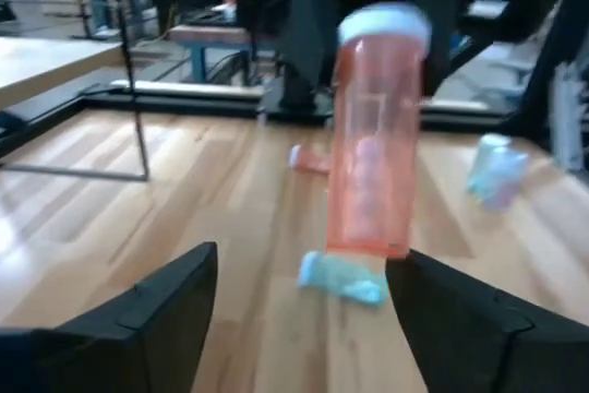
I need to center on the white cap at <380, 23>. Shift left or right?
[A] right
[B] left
[A]
